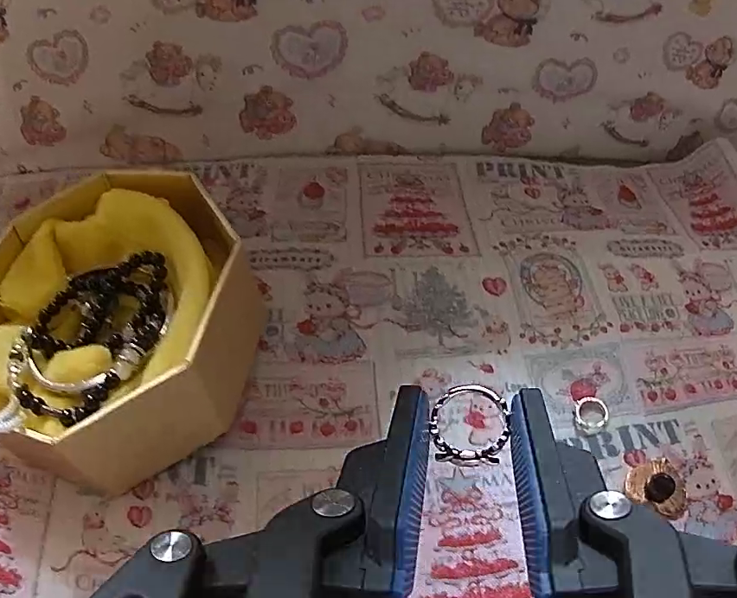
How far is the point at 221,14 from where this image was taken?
0.704 ft

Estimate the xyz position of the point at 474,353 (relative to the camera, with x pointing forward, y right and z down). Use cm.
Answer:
(20.6, 4.1, 2.2)

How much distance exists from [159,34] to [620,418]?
0.870ft

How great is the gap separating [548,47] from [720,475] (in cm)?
21.6

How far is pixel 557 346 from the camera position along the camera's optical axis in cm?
20.8

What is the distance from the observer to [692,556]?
65 millimetres

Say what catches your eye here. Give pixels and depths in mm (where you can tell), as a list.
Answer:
- small silver ring (590, 413)
- gold octagonal box (103, 333): 192 mm

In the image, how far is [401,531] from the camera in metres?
0.079

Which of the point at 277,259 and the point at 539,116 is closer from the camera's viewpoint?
the point at 277,259

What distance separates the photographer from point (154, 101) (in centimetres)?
24.7

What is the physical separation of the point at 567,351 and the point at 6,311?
23.6 centimetres

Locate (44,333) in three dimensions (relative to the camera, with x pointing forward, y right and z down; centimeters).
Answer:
(18.6, -13.2, 1.6)

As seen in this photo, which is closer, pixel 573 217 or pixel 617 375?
pixel 617 375

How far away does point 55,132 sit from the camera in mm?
252

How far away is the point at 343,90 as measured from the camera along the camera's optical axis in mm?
255

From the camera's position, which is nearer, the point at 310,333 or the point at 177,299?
the point at 177,299

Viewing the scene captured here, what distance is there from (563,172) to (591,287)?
9.2cm

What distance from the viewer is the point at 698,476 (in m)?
0.166
